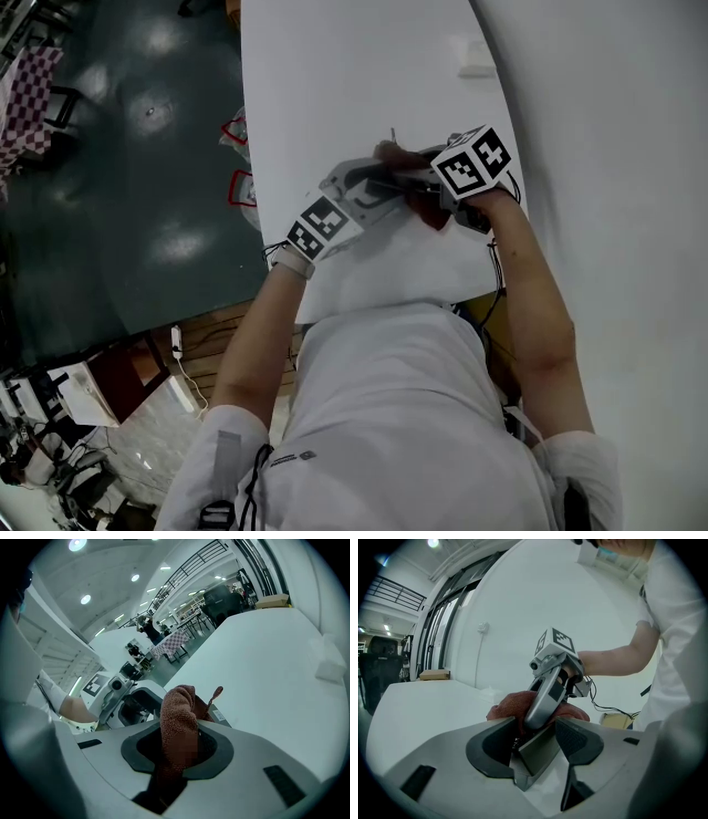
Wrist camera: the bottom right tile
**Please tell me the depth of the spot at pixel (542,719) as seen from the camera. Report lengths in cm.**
About 10.5 cm from the camera.

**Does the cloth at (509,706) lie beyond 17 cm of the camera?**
Nope.

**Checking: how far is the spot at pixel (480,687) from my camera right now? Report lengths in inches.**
Depth: 23.7 in.

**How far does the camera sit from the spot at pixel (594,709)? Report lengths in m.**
The camera is 0.491 m from the spot at pixel (594,709).

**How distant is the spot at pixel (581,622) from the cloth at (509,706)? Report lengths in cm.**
roughly 69.3 cm

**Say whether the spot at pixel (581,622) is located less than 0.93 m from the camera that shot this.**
Yep.

